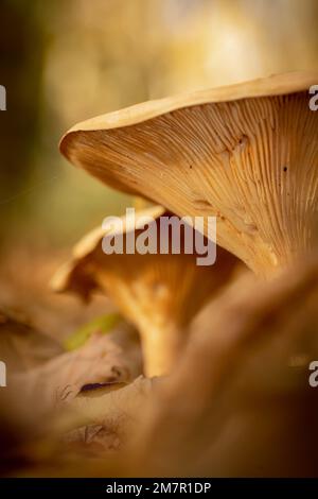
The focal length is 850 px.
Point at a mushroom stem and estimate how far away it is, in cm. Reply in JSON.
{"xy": [160, 346], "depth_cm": 27.9}
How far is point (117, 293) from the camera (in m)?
0.293
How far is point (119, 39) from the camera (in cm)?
28.3
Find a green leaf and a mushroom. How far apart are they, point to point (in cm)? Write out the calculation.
Green leaf: pixel (90, 329), depth: about 29.3 cm
Mushroom: pixel (146, 285), depth: about 28.6 cm
Offset in the image plane: about 2.5 cm
Depth offset = 29.3 - 28.6 = 0.7 cm
Distance = sqrt(offset in the image plane^2 + depth offset^2) = sqrt(2.5^2 + 0.7^2) = 2.6 cm
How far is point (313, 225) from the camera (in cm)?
25.1
